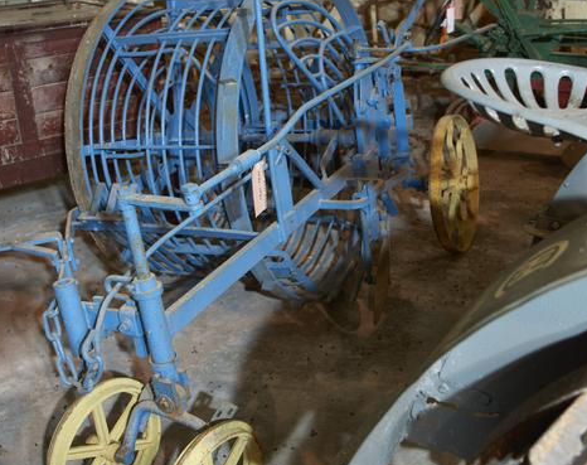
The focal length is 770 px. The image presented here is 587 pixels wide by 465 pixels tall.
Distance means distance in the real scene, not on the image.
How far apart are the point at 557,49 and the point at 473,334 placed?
5.59m

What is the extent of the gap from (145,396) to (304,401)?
96cm

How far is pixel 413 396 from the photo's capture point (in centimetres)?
151

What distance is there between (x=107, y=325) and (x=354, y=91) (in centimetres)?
198

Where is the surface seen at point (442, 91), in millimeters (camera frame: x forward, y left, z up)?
(7345, -1423, 1343)

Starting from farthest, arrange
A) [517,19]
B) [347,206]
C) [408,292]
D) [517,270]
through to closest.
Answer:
1. [517,19]
2. [408,292]
3. [347,206]
4. [517,270]

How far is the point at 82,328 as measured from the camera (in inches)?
94.5

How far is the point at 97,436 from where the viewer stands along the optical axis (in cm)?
265

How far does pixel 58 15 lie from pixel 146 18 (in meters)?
0.92

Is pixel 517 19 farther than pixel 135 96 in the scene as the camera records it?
Yes

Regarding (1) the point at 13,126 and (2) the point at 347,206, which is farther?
(1) the point at 13,126

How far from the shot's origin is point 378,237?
3775 mm

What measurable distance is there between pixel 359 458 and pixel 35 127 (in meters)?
3.33

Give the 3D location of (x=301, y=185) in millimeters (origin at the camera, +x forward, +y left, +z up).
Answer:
(4657, -50, 280)

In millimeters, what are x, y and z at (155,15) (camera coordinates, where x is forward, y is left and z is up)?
(3865, 683, 1073)

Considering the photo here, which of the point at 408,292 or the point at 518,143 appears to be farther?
the point at 518,143

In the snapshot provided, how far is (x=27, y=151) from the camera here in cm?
430

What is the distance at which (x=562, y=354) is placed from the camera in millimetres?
1509

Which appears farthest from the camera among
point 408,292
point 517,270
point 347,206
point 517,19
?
point 517,19

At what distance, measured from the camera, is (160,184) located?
4072mm

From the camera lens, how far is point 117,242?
388 cm

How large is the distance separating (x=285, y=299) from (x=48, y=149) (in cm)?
161

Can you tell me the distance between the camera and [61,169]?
446 centimetres
